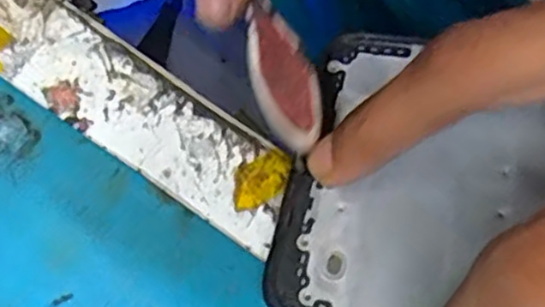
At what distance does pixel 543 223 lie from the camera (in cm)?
9.4

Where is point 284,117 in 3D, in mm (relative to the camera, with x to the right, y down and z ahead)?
(3, -8, 150)

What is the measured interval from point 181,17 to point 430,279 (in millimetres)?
414

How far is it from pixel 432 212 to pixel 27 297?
0.290ft

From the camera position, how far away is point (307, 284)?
14.2cm

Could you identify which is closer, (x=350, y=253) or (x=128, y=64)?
(x=350, y=253)

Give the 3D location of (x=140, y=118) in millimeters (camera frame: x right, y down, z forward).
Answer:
(-32, -8, 162)

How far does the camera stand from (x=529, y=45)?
11.3 cm

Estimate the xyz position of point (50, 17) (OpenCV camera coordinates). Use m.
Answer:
(-0.057, -0.035, 0.171)

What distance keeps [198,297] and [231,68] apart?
368 mm

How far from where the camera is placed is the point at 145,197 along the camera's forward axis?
154 mm

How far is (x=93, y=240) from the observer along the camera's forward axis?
150mm

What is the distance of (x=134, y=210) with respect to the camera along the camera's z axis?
0.15 meters

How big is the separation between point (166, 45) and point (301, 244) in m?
0.39

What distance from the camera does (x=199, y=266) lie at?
14.8 cm

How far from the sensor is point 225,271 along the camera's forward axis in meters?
0.15

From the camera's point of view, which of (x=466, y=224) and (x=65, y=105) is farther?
(x=65, y=105)

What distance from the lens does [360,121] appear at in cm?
13.5

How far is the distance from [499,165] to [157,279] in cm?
7.9

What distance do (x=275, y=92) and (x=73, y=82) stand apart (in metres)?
0.05
